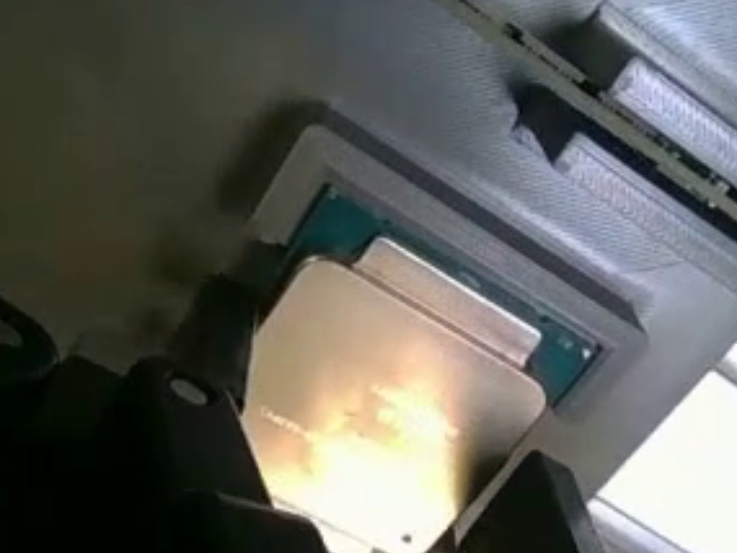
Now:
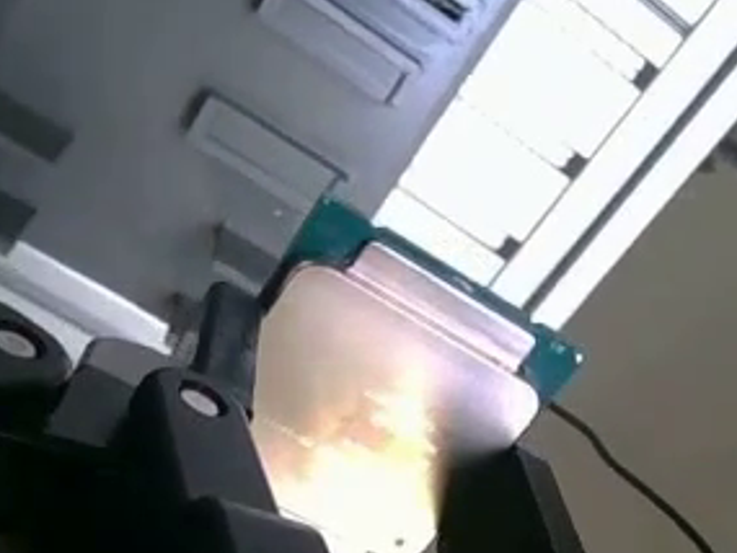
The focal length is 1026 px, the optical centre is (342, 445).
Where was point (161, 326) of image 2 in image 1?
out of view
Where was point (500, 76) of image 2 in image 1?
out of view
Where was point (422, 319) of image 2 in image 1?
moved
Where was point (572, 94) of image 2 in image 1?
out of view
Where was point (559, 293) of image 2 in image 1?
out of view
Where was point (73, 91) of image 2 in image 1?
out of view
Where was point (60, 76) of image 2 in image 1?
out of view
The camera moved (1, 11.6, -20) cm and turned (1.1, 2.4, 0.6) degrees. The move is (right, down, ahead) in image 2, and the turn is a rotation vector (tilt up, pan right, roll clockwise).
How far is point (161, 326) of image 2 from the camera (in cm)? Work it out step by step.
In image 1: out of view, so can't triangulate
Estimated depth ≈ 41.2 cm
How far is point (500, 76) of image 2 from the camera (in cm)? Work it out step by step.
In image 1: out of view, so can't triangulate
Estimated depth ≈ 36.9 cm
